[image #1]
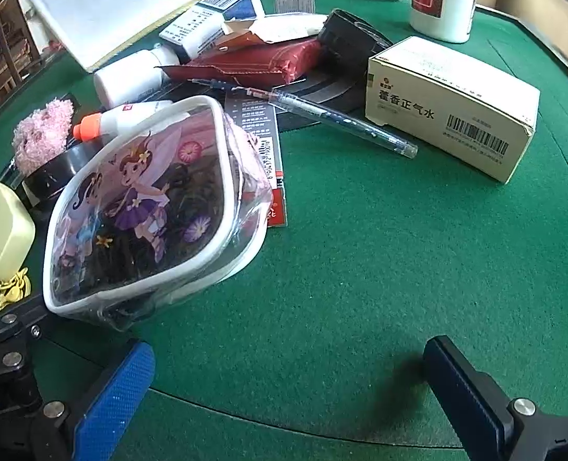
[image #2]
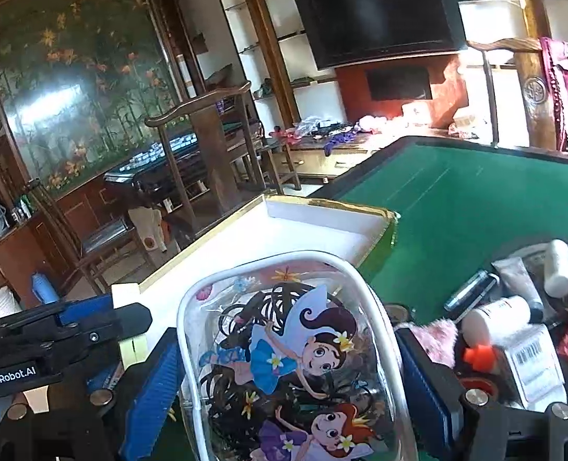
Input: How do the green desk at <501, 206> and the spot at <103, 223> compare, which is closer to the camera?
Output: The green desk at <501, 206>
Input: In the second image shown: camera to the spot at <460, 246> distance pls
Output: 34.7cm
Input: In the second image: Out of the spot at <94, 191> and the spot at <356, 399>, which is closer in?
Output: The spot at <356, 399>
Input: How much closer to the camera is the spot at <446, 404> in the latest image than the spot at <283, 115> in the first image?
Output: 13.0cm
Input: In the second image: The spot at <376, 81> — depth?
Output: 222.5cm
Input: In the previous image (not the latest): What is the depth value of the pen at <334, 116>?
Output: 16.7cm
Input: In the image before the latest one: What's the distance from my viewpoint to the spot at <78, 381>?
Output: 10.6cm
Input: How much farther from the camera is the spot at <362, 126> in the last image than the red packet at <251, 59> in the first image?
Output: 221.1cm
